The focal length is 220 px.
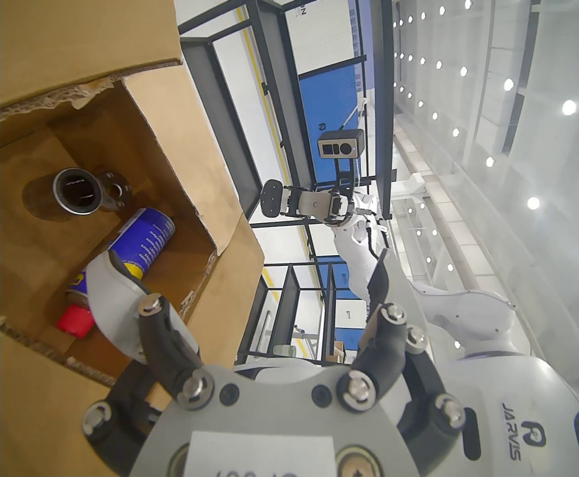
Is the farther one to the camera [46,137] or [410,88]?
[410,88]

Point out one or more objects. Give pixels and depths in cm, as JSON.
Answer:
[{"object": "tube", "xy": [80, 189], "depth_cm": 23.8}, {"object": "spray can", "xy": [144, 237], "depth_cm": 30.1}]

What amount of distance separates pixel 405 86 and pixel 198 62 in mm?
5963

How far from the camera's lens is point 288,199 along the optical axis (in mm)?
355

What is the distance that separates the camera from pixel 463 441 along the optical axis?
0.910ft

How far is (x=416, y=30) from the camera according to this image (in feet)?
13.759

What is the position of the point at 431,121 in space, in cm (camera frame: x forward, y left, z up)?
(461.2, -344.4, 269.9)

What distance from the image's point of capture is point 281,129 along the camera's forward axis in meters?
0.752

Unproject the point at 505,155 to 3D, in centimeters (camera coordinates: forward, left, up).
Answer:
(309.6, -355.0, 136.1)

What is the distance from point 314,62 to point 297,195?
108.94 inches

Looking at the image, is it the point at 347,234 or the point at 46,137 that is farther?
the point at 347,234

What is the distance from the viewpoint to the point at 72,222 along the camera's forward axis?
0.883 ft

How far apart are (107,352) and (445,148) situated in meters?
5.950

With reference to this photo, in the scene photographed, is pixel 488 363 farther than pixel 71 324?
Yes

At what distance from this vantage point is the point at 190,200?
262 mm

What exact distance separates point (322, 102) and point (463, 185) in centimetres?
339.9

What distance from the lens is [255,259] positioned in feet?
1.405

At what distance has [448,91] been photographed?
13.189 ft
